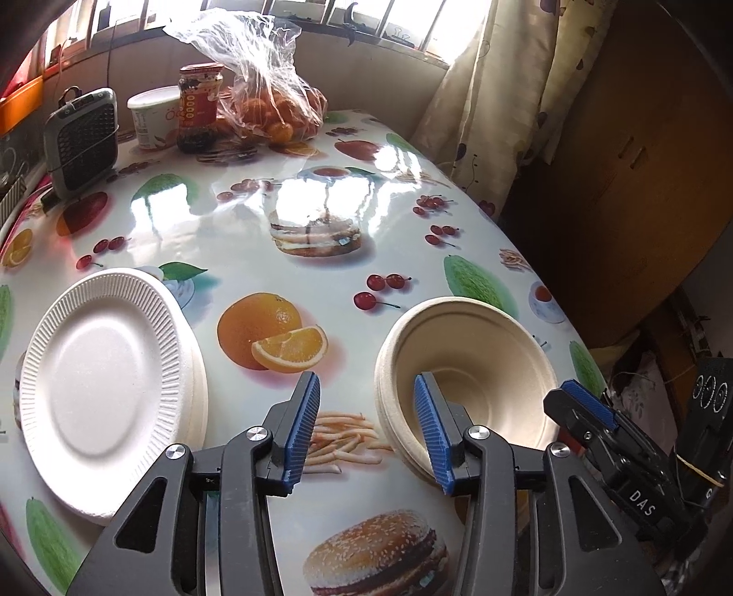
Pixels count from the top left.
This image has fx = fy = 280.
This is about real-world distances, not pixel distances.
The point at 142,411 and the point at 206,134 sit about 14.7 in from each other.
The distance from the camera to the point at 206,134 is 11.8 in.
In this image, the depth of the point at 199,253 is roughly 8.6 in.
